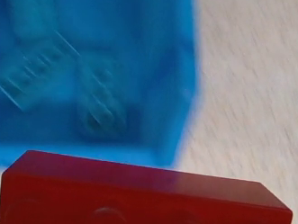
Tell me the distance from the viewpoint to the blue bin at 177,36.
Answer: 20.7 cm.
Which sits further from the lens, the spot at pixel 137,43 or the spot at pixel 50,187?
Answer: The spot at pixel 137,43.
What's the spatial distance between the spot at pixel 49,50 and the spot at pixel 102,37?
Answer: 5.4 cm.
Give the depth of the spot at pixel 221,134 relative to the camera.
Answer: 31.6 cm.
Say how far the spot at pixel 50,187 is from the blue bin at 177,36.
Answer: 15.2 cm.
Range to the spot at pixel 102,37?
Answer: 31.1 cm.
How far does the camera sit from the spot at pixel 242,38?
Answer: 34.5 cm.
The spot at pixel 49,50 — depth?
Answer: 27.8 cm.
